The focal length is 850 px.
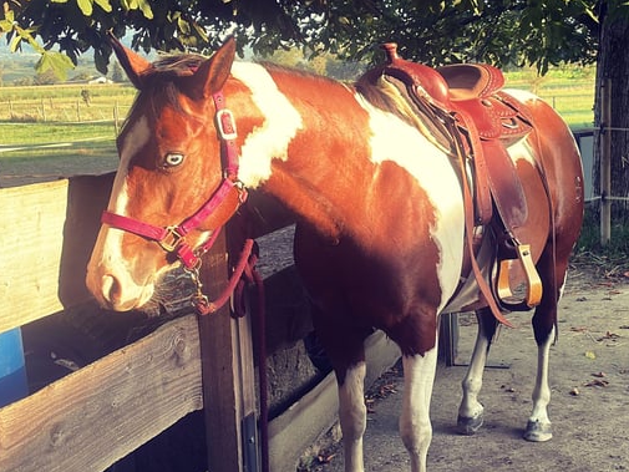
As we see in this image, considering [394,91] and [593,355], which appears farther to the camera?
[593,355]

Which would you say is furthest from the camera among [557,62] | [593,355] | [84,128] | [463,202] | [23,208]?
[84,128]

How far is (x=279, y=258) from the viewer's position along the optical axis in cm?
492

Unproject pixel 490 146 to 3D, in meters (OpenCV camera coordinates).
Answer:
(0.75, -0.39, 3.60)

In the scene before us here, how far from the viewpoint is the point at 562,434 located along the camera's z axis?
4476 millimetres

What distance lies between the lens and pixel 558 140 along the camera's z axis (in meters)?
4.50

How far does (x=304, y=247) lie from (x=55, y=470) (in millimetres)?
1136

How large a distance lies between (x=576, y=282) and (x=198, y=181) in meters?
6.74

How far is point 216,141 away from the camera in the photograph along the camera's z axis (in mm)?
2428

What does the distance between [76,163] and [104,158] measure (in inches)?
194

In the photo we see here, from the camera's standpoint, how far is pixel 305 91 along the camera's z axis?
9.05 ft

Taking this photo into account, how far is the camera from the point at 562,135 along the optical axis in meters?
4.55

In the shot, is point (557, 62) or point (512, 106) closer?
point (512, 106)

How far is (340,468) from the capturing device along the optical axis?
4.18 metres

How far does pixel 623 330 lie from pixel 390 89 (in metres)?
4.14

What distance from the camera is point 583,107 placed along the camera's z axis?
43.1 m

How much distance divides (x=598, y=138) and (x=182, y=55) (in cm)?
825

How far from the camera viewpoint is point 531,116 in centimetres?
424

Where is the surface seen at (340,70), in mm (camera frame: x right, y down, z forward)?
(1252, -7859, 40157)

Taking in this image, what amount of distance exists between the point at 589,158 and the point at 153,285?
10.9m

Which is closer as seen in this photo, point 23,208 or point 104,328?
point 23,208

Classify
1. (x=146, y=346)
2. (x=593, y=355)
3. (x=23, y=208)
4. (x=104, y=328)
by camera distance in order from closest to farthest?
(x=23, y=208)
(x=146, y=346)
(x=104, y=328)
(x=593, y=355)

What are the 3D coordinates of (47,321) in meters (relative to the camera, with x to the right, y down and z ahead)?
(-1.23, 0.40, 4.00)
